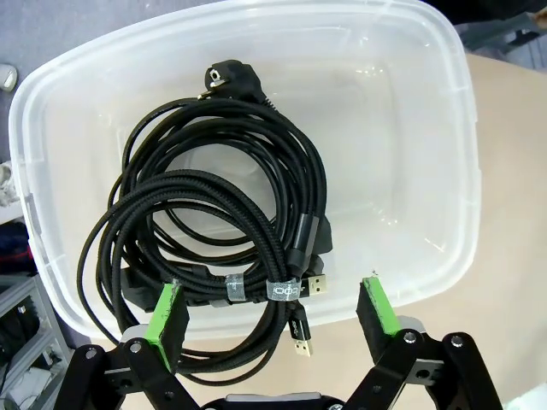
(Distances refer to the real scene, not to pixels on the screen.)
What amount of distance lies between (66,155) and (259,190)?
18.3 cm

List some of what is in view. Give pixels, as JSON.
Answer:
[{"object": "clear plastic bin", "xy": [410, 111]}]

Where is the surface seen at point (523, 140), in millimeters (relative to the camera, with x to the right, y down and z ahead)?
(315, -87, 292)

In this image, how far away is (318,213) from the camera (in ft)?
0.645

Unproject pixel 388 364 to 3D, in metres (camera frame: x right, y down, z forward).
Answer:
(0.035, 0.047, 0.082)

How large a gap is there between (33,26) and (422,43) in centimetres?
172.3

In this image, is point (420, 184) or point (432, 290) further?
point (420, 184)

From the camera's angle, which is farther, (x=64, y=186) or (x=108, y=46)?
(x=64, y=186)

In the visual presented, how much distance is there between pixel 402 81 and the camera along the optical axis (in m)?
0.242

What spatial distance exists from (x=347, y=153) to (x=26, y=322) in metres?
1.511

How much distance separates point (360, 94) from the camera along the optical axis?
0.274 metres

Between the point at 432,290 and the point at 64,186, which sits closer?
the point at 432,290

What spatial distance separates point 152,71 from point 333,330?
0.325 m

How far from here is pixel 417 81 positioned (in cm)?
21.6

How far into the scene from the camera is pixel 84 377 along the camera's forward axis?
0.240 ft

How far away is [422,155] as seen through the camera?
0.238 m

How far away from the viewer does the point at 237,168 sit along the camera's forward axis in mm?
286

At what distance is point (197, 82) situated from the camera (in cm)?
25.8
